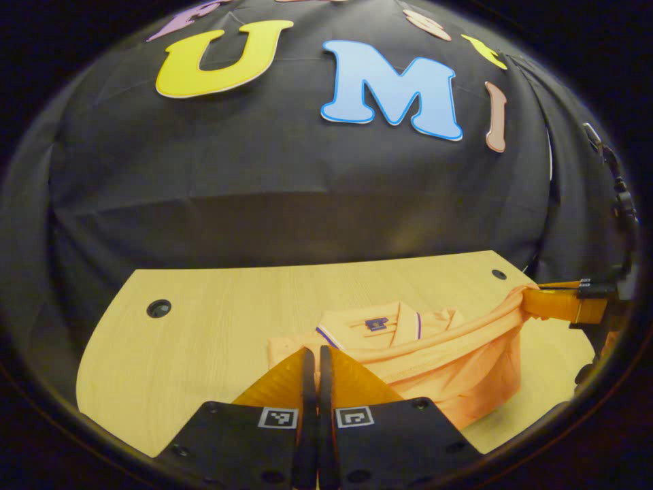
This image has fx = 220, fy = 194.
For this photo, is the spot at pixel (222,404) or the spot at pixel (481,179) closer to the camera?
The spot at pixel (222,404)
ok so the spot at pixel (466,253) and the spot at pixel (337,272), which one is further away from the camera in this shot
The spot at pixel (466,253)
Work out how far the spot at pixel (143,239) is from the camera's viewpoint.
Roughly 41.3 cm
